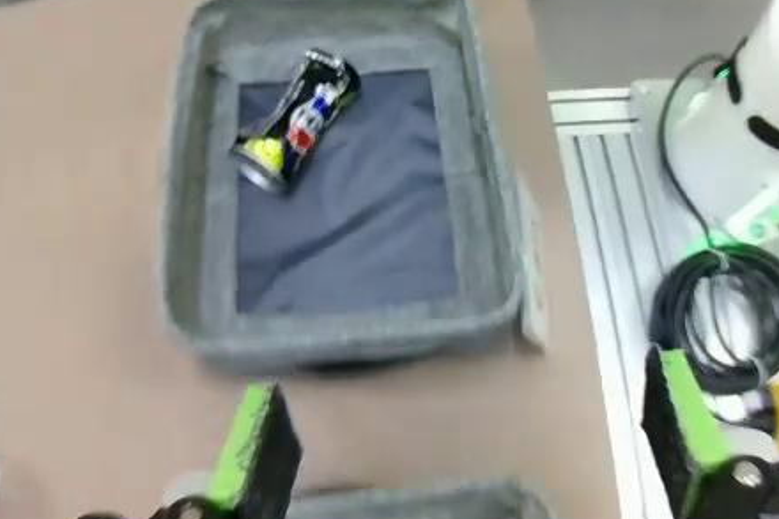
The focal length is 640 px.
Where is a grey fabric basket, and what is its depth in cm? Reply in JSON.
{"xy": [399, 27], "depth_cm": 52.6}
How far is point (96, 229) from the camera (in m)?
0.470
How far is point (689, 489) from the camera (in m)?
0.104
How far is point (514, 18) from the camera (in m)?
0.570
